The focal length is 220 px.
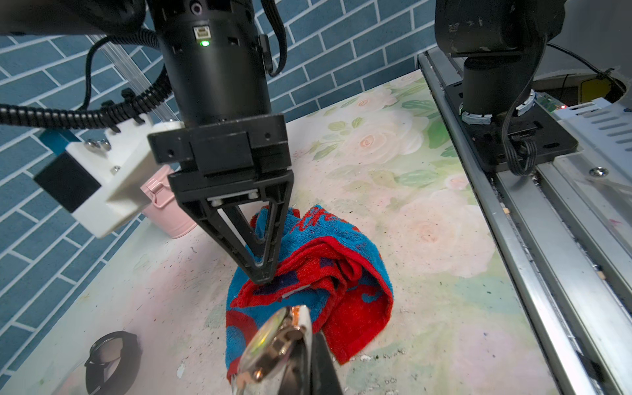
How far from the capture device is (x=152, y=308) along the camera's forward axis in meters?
0.313

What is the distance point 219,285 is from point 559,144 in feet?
1.276

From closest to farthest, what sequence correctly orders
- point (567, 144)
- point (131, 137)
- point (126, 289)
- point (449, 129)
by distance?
point (131, 137) < point (567, 144) < point (449, 129) < point (126, 289)

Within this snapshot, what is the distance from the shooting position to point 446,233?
207 mm

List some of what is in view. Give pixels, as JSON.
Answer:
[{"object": "dial", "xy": [270, 346]}]

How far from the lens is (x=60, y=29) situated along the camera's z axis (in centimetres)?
9.9

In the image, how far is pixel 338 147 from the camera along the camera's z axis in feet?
1.268

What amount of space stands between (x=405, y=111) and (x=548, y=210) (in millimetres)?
248

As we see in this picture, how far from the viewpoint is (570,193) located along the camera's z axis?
18.4 centimetres

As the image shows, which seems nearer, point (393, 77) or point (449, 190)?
point (449, 190)

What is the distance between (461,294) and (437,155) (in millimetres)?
170

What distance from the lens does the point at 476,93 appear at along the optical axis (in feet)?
0.815

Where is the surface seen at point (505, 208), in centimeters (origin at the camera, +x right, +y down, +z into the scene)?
(18.3, -0.3, 20.6)

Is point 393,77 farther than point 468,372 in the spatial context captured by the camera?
Yes

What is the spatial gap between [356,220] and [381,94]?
318 millimetres

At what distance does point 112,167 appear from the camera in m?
0.127

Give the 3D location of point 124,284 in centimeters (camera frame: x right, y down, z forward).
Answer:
(-32.7, 11.9, 39.1)

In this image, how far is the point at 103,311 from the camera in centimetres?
36.3
